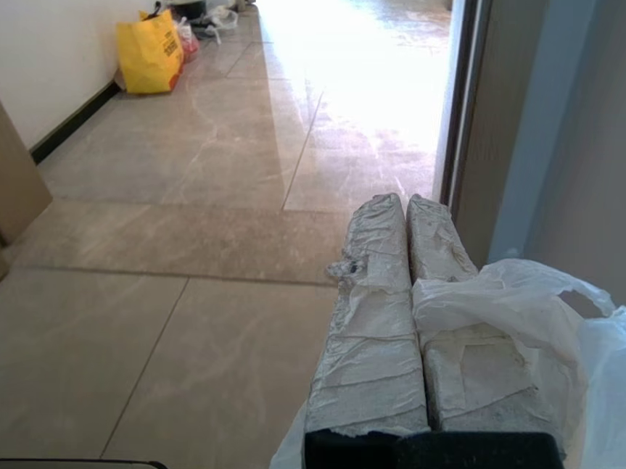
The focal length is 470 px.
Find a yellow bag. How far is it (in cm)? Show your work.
Position in the image: (146, 38)
Edges: (120, 63), (179, 48)
Size in pixels = √((179 − 120)² + (63 − 48)²) = 61 px
Real size ≈ 23.0 cm
Distance = focal length × real size / size in pixels = 470 × 23.0 / 61 = 177.2 cm
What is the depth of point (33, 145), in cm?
140.1
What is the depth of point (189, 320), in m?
0.96
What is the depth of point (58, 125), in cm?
149.4
